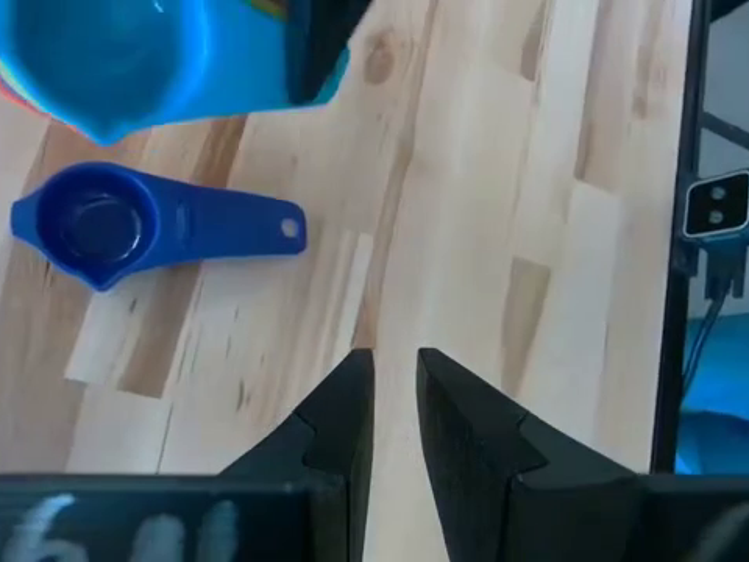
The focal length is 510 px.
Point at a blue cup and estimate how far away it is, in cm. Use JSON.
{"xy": [117, 220], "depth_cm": 24.3}
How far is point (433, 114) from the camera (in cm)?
31.9
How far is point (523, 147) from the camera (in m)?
0.34
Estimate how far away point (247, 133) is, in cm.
27.7
